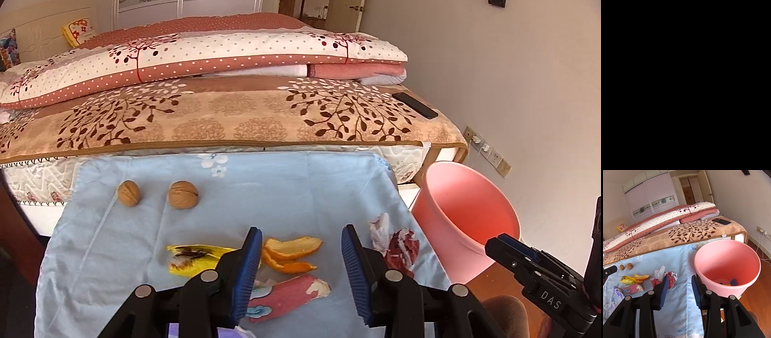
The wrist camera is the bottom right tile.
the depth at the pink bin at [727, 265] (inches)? 13.6 in.
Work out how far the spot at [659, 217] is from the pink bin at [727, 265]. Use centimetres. 64.7 cm.
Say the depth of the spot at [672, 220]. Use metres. 0.639 m.
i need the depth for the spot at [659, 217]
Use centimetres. 63.2 cm.
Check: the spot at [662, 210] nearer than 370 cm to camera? Yes.
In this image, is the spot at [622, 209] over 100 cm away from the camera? Yes.
